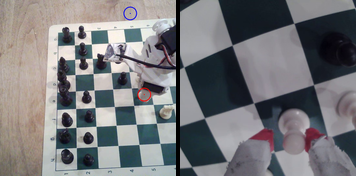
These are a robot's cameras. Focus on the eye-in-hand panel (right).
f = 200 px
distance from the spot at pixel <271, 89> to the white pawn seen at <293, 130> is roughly 2.8 cm
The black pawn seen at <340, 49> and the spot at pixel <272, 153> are 8.3 cm apart.
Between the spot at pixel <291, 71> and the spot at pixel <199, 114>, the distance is 6.5 cm.
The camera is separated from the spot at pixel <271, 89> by 11.3 cm.
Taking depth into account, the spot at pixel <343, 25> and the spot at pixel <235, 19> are 5.8 cm apart.
